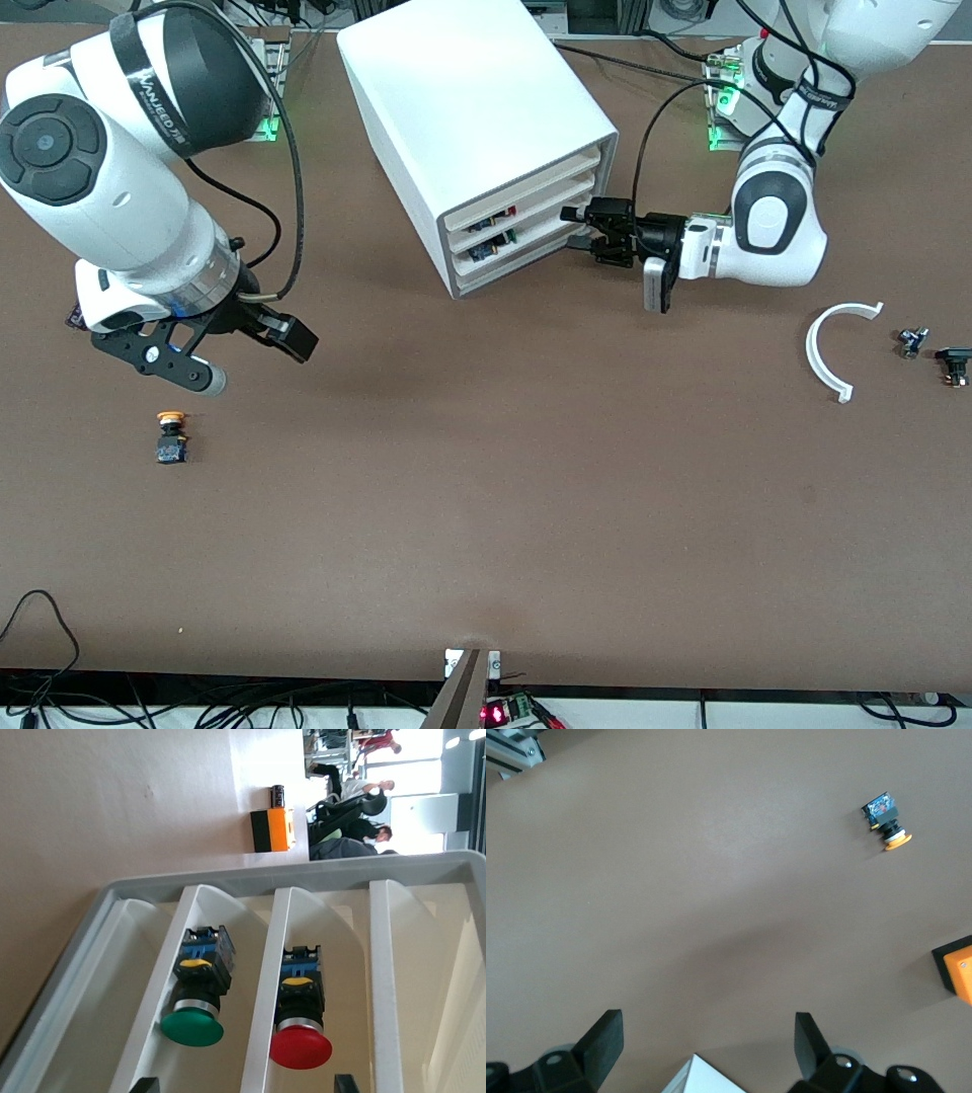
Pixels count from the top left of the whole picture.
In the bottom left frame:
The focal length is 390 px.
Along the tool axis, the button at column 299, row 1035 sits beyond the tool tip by 6 centimetres.
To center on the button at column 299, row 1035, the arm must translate right.
